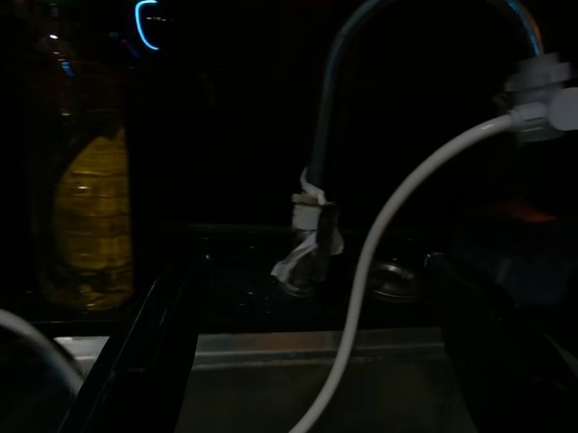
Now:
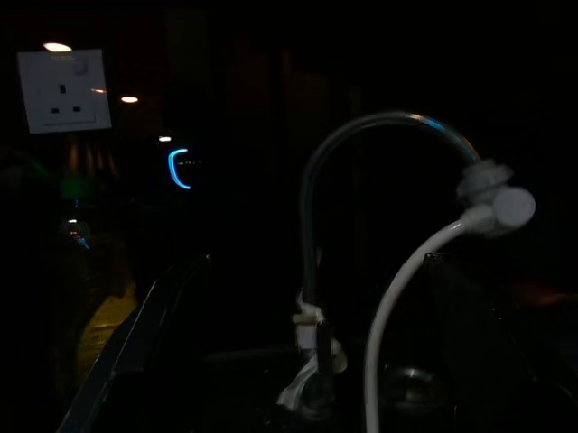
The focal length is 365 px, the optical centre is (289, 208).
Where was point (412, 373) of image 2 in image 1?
[392, 268]
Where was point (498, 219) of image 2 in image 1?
[550, 121]
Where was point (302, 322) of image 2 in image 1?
[301, 202]
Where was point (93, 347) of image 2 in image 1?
[74, 194]
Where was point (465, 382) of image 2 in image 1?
on the gripper
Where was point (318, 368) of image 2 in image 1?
[315, 247]
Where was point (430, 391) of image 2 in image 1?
[406, 285]
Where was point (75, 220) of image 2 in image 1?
[56, 36]
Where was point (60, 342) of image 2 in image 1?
[35, 182]
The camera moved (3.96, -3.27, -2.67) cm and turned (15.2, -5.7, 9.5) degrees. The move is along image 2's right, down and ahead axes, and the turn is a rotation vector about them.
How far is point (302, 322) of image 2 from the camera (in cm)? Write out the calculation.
Same point in image 1: (301, 202)
Lens distortion: small
Without the rotation = (301, 202) rotated by (-15.2, 5.7, -9.5) degrees = (346, 296)
Shift in x = 346 - 302 = 44 px
Pixels from centre = 346 - 289 = 57 px
Depth = (focal length * move right - pixels from centre * move ahead) / shift = (365 * 3.96 - 57 * (-2.67)) / 44 = (1445.4 - (-152.19)) / 44 = 1597.59 / 44 = 36.3 cm
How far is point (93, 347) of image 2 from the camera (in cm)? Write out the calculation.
Same point in image 1: (74, 194)
Lens distortion: small
Without the rotation = (74, 194) rotated by (-15.2, 5.7, -9.5) degrees = (122, 323)
Shift in x = 122 - 93 = 29 px
Pixels from centre = 122 - 289 = -167 px
Depth = (focal length * move right - pixels from centre * move ahead) / shift = (365 * 3.96 - (-167) * (-2.67)) / 29 = (1445.4 - 445.89) / 29 = 999.51 / 29 = 34.5 cm
